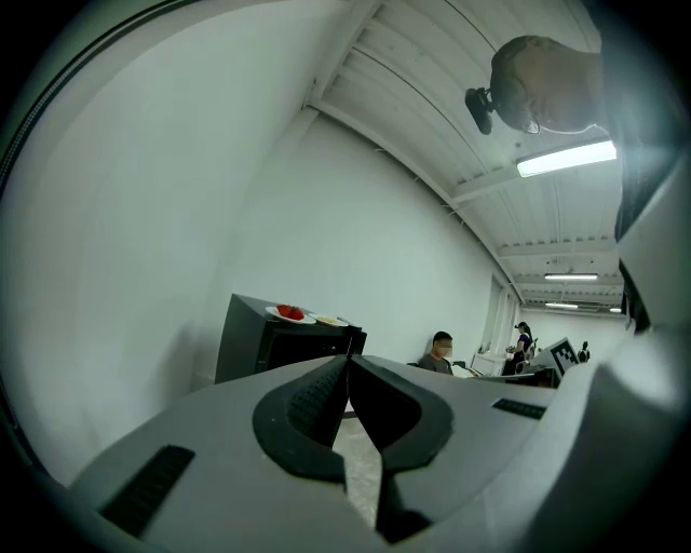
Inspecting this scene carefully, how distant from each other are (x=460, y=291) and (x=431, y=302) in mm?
681

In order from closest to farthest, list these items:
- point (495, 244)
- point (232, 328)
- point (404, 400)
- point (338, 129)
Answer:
point (404, 400), point (232, 328), point (338, 129), point (495, 244)

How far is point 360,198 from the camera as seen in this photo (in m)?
1.345

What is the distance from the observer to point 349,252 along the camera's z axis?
4.225 feet

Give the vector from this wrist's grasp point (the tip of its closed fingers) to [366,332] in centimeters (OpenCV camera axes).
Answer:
(16.9, 42.7, 122.9)

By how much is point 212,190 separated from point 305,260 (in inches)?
27.99

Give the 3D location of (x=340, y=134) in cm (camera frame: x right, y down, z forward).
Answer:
(-4.9, -137.7, 129.3)

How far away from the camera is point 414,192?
1642 millimetres

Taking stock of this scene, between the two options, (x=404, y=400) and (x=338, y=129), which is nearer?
(x=404, y=400)

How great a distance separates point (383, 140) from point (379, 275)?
135.1 cm

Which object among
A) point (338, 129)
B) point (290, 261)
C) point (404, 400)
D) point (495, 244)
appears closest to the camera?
point (404, 400)

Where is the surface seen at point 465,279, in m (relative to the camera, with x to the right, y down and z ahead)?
(1.730, 0.049, 2.040)

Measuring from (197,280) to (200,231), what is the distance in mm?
388

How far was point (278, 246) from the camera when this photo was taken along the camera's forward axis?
3.478 feet

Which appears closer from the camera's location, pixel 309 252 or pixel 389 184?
pixel 309 252

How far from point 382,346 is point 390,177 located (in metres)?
1.670

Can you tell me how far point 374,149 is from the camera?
144.3 cm

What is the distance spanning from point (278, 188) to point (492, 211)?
265.1 cm

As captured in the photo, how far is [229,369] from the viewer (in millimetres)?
458

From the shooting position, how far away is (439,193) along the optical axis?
171.6 cm

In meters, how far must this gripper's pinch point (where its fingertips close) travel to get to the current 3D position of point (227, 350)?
0.637

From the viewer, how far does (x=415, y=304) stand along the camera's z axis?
158.2cm

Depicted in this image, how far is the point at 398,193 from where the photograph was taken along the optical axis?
1543 millimetres

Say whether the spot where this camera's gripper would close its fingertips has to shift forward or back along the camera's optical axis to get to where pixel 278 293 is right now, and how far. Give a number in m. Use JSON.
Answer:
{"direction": "forward", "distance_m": 0.942}

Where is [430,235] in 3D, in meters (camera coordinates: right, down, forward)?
(0.967, -0.456, 1.717)

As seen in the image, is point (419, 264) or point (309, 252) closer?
point (309, 252)

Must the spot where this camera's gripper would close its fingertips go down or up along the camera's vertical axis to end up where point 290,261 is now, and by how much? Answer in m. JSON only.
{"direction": "up", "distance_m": 0.150}
